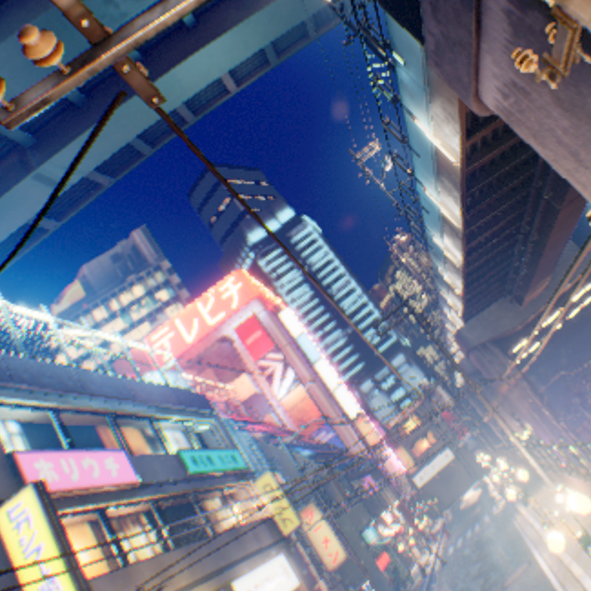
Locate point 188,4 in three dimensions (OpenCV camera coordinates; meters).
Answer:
(-0.49, -1.36, 2.62)

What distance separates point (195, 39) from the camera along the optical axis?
25.3 metres

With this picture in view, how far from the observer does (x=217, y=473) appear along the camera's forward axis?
78.9 feet

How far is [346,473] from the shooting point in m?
39.1

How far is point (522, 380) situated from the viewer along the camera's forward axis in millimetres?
35049

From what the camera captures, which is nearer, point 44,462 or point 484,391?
point 44,462

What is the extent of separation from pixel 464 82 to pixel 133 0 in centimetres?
1704

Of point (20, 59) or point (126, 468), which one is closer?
point (126, 468)

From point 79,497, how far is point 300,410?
45.2m

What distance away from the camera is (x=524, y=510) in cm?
2847

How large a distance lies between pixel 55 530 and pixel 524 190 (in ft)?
56.1

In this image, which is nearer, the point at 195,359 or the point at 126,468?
the point at 126,468

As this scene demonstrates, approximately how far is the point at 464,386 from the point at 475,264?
156 ft

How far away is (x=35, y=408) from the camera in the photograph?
17188 mm

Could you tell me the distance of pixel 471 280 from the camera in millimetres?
28865

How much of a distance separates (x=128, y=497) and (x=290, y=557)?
31.6ft

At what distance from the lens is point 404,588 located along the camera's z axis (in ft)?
129

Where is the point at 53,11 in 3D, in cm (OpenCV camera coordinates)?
(-824, -996, 2040)

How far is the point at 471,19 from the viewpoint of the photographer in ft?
24.0

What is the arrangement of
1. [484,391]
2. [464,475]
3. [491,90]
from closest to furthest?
[491,90] → [484,391] → [464,475]

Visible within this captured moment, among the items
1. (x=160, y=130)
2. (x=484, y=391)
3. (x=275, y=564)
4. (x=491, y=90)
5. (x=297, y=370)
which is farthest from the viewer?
(x=297, y=370)

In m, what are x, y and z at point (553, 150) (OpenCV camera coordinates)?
(3.91, -2.19, 8.05)

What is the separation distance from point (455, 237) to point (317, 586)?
579 inches
